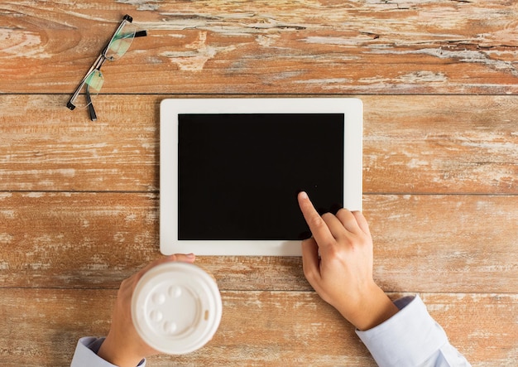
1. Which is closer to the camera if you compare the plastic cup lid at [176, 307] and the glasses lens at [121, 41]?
The plastic cup lid.
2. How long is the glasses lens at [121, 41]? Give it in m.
0.05m.
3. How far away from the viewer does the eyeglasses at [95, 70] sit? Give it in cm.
87cm.
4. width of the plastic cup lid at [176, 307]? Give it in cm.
9cm.
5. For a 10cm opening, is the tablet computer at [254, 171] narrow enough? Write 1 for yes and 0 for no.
0
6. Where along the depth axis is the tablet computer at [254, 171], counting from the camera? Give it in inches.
34in.
